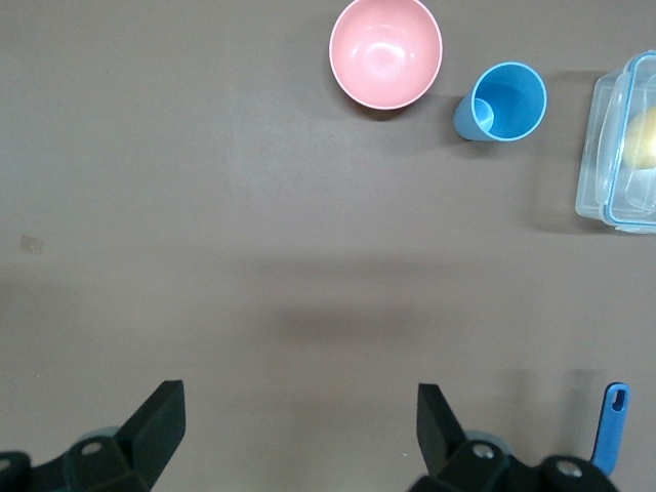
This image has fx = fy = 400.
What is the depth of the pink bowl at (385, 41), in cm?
47.9
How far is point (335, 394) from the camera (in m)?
0.583
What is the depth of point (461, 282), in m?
0.561
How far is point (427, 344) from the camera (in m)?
0.574
